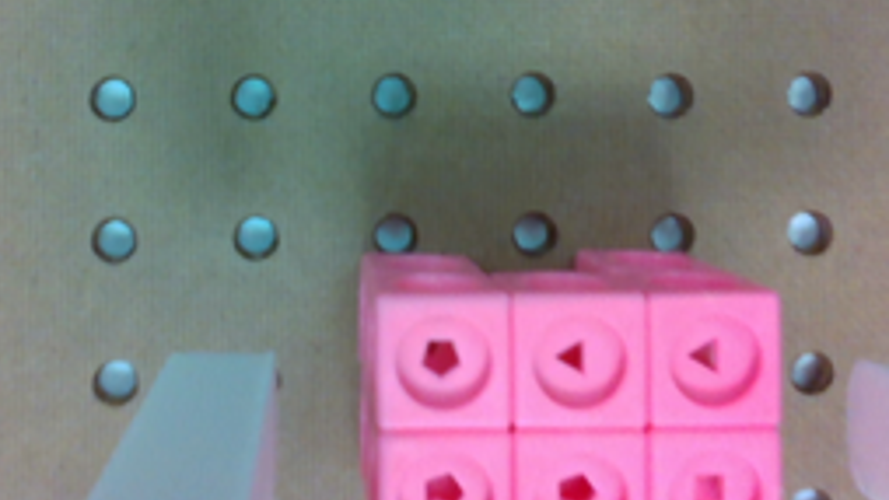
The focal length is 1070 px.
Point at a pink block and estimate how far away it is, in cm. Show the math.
Location: (712, 480)
Endpoints: (652, 479), (782, 479)
Span in the image = 782 - 652 = 130 px
Actual span ≈ 1.8 cm
Depth = focal length × actual span / span in the image = 1070 × 1.8 / 130 = 14.8 cm
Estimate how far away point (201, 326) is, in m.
0.182
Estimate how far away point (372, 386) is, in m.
0.155
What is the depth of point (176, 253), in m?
0.182
